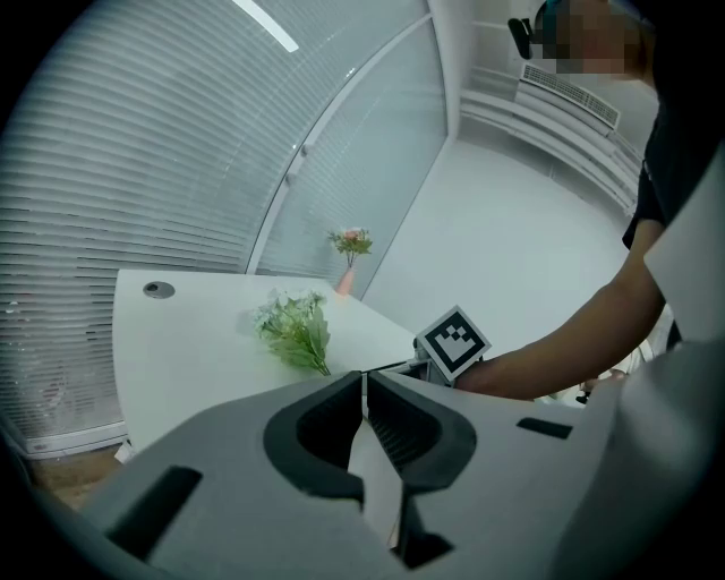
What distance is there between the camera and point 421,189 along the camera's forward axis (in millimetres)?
1326

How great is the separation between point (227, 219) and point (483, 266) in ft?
5.243

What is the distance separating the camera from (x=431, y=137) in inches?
38.77

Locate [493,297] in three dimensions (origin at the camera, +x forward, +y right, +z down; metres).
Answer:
(1.207, 1.069, 0.073)

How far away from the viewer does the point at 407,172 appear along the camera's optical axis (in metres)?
1.015

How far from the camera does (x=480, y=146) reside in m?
1.219

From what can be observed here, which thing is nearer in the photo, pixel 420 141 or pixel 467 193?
pixel 420 141

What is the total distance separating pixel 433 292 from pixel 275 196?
1.283m

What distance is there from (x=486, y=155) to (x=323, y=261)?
1.862 metres

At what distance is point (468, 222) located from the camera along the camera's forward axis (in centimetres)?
124.9

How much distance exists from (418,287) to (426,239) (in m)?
0.407

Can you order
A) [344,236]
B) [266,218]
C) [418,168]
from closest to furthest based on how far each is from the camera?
[266,218] < [344,236] < [418,168]

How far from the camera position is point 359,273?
1.254 metres

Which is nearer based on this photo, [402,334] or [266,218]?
[266,218]

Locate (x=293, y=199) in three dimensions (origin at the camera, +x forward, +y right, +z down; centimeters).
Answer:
(52.6, -23.7, -30.5)

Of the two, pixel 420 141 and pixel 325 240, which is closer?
pixel 325 240

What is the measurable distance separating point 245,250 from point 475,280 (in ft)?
4.939

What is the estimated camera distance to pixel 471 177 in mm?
1234

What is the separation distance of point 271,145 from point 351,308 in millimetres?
641

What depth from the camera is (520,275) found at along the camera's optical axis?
3.688ft

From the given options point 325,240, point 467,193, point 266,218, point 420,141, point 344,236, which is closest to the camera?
point 266,218

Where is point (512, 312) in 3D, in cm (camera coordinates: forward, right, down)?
(115.4, 124.5, 19.7)

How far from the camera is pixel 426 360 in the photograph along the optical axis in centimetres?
19.0
